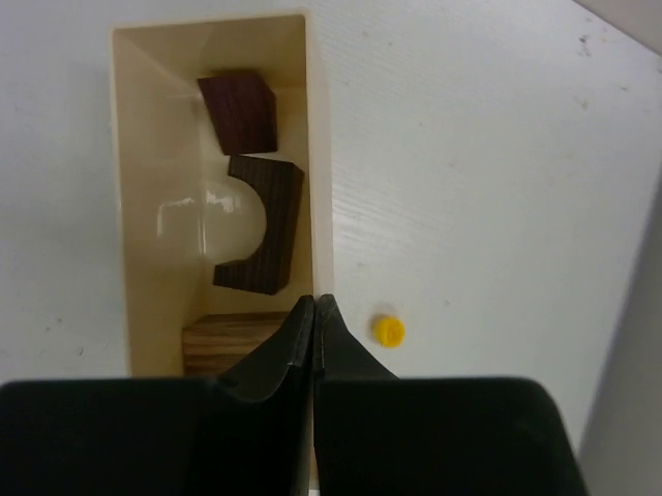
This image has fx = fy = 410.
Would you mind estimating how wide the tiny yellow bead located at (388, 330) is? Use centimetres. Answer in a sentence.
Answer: The breadth of the tiny yellow bead located at (388, 330) is about 2.0 cm.
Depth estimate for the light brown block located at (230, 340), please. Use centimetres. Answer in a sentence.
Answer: Measured from the camera, the light brown block located at (230, 340) is 17.3 cm away.
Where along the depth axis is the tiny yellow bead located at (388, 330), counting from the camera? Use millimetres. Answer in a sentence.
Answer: Looking through the camera, the tiny yellow bead located at (388, 330) is about 252 mm away.
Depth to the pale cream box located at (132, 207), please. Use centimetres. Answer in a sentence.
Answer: Along the camera's viewing axis, the pale cream box located at (132, 207) is 15.4 cm out.
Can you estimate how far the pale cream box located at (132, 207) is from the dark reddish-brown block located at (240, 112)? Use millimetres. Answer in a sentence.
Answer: The straight-line distance between the dark reddish-brown block located at (240, 112) and the pale cream box located at (132, 207) is 62 mm.
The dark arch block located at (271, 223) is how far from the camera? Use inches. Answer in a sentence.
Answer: The distance between the lens and the dark arch block located at (271, 223) is 7.2 in.
